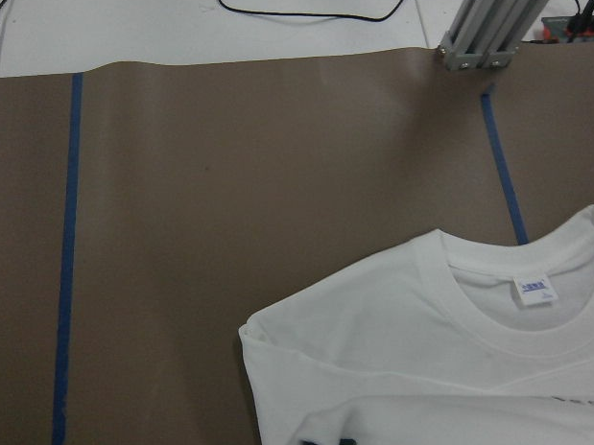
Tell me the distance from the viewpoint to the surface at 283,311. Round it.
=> The camera is 15 in from the surface at 283,311.
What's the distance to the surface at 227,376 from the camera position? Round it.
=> Close to 14 in.
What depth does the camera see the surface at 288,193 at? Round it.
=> That's 16 in.
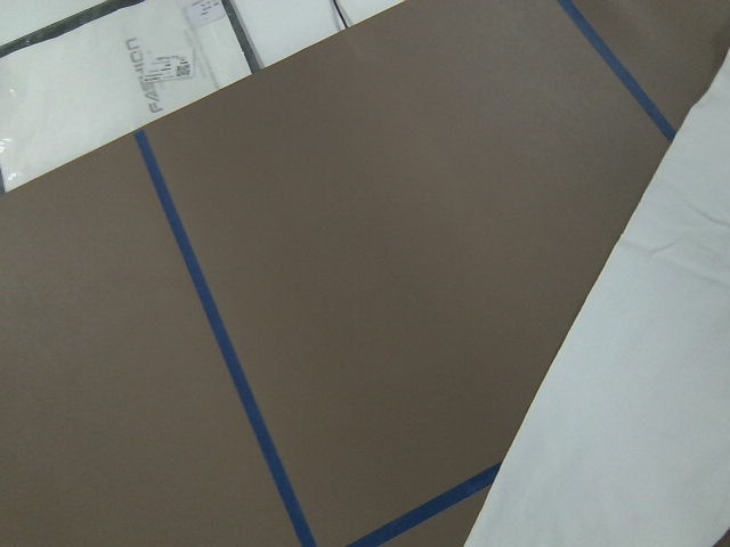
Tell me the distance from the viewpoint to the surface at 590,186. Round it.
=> The camera is 17 in from the surface at 590,186.
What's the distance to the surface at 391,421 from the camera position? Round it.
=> Close to 15 in.
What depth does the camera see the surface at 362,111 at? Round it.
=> That's 19 in.
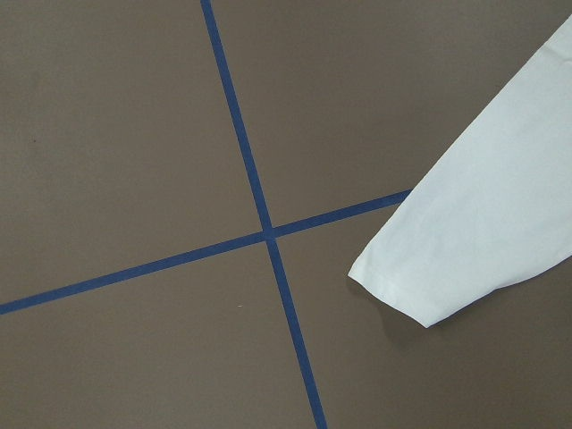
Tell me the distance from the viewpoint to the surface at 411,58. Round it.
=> The camera is 16 in from the surface at 411,58.
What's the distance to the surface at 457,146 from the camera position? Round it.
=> Close to 16 in.
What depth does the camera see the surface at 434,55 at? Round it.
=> That's 16 in.
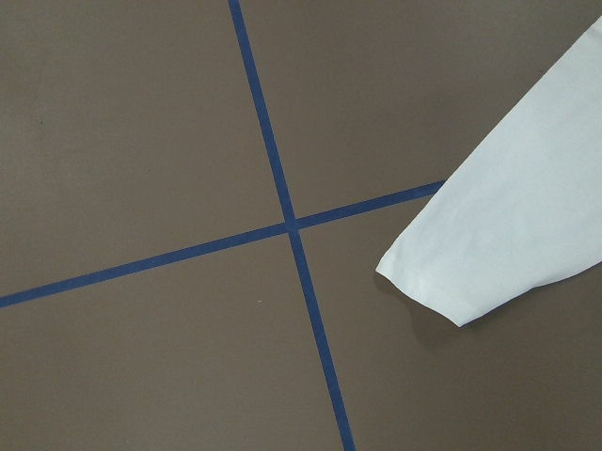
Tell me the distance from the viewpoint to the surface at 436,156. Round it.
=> The camera is 16 in from the surface at 436,156.
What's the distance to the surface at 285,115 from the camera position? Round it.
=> Close to 16 in.
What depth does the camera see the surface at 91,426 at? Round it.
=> That's 16 in.
